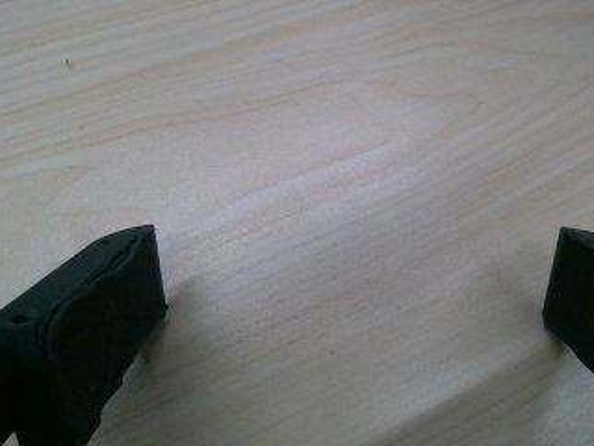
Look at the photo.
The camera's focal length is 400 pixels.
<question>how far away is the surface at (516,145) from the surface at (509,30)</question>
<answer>Best guess: 0.050 m.</answer>
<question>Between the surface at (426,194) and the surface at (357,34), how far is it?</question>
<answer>Close to 0.066 m.</answer>
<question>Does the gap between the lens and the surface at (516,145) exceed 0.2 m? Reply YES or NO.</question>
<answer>NO</answer>
